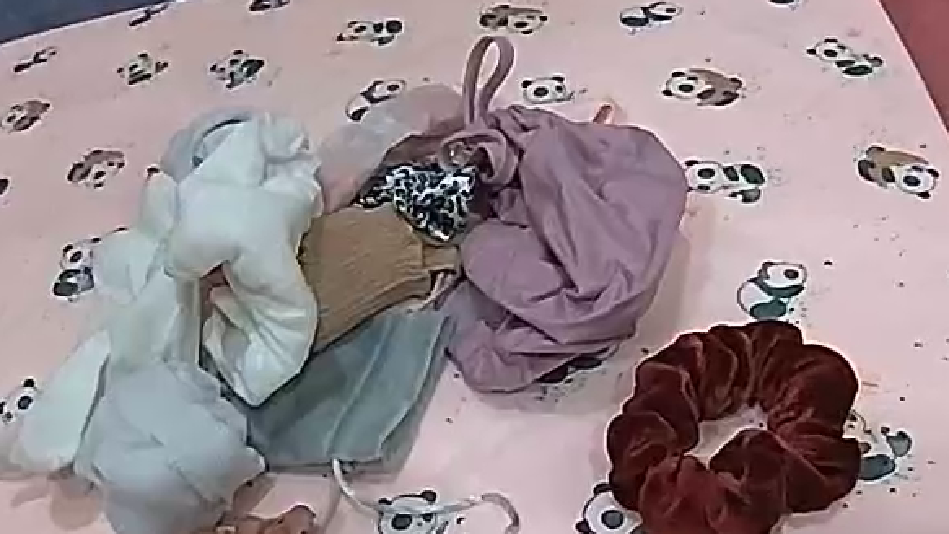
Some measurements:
(1) An arrow drawn on the photo from the grey face mask to the dark red velvet scrunchie points which way horizontally, left or right?
Solution: Right
(2) Suppose a robot drags the dark red velvet scrunchie a little to the right. Relative to the image, is that toward the centre or away from the centre?
Solution: Away from the centre
